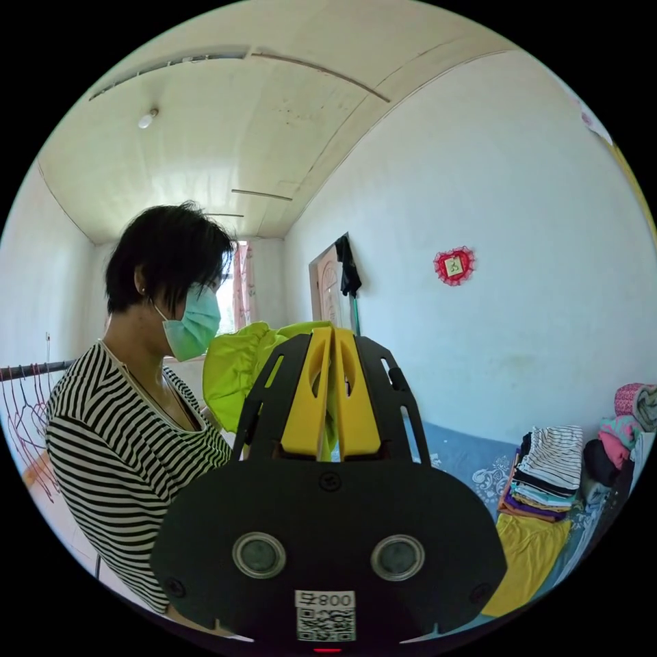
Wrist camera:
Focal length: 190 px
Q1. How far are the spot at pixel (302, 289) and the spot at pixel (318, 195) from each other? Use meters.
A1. 2.268

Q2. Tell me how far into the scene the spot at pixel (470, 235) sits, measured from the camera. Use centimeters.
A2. 138.1

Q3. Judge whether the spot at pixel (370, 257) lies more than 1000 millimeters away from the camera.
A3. Yes

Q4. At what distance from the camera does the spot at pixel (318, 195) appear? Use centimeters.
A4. 363.3

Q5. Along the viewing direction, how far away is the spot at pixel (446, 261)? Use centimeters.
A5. 166.1

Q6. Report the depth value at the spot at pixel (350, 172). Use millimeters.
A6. 2618

